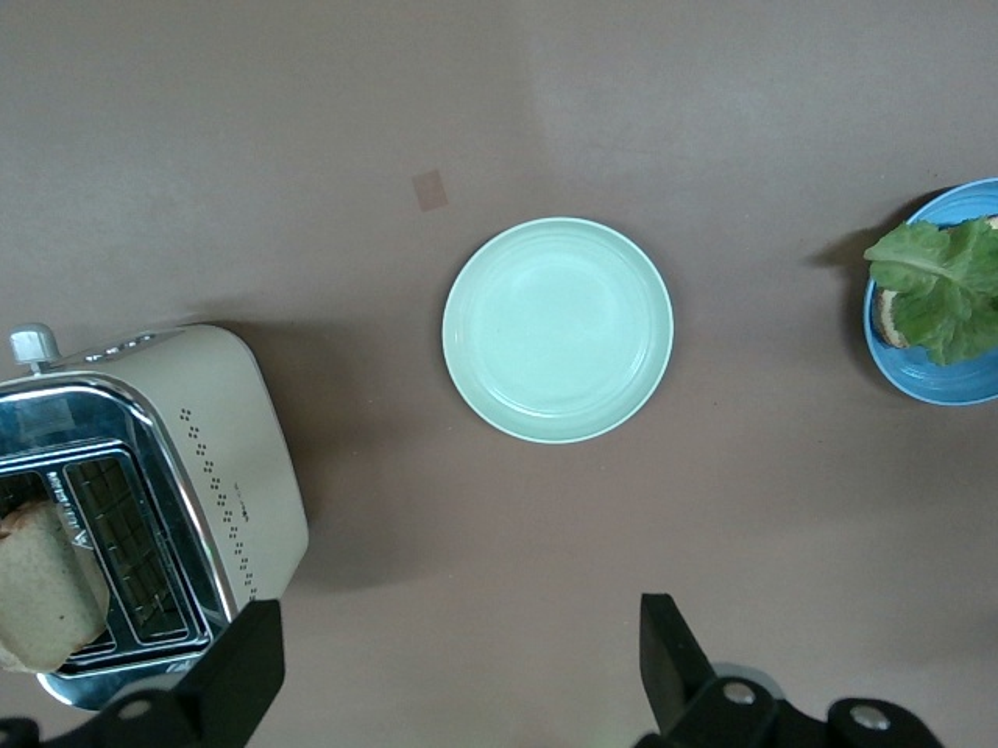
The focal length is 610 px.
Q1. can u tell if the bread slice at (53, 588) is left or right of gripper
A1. For alignment with the bread slice at (53, 588), the direction of travel is left.

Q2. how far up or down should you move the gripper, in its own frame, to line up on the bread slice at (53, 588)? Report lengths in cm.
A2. The up/down move of the end effector in its own frame that lines it up with the bread slice at (53, 588) is 9.4 cm down.

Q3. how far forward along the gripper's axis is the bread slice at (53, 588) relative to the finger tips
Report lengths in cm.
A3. Moving straight along its axis, the tool tip reaches the level of the bread slice at (53, 588) after 22.1 cm.

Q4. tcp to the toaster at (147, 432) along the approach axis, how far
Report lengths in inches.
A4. The along-axis distance from the fingertips to the toaster at (147, 432) works out to 8.3 in.

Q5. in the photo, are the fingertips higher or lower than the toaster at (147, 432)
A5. The fingertips are lower in the photo.

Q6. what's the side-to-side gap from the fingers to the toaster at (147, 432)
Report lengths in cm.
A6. Lining my fingers up with the toaster at (147, 432) takes a sideways move of 21.2 cm to the left.

